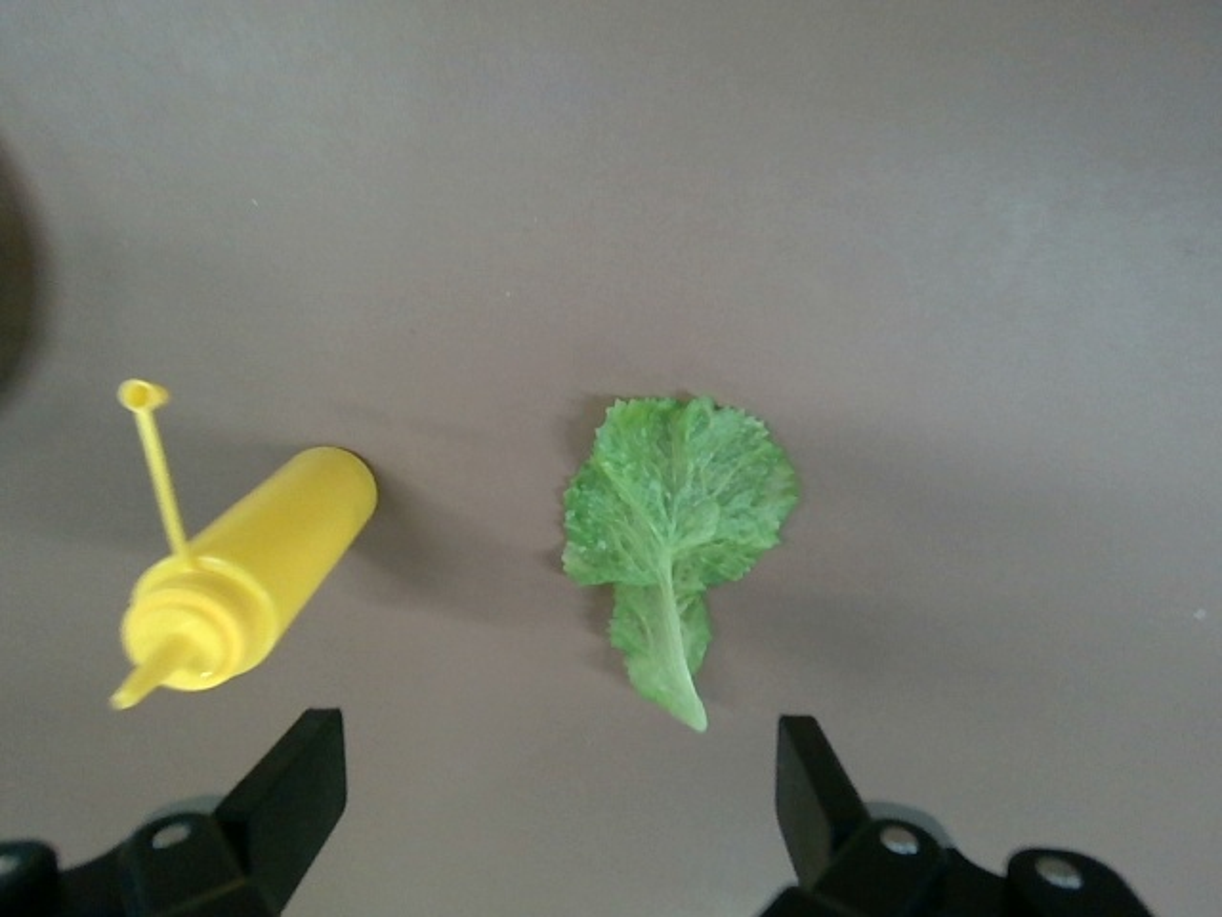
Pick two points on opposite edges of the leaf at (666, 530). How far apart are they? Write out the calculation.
Physical size ~ 13.6 cm
Endpoints: (619, 649), (717, 406)
Apparent size = sqrt((717 - 619)**2 + (649 - 406)**2) = 262 px
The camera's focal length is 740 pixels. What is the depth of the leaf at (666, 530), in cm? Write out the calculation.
Depth = focal length * physical size / apparent size = 740 * 13.6 / 262 = 38.4 cm
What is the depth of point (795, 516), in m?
0.40
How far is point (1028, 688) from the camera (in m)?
0.43
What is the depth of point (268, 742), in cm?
42.3
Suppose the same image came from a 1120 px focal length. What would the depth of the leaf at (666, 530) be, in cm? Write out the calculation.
Depth = focal length * physical size / apparent size = 1120 * 13.6 / 262 = 58.1 cm
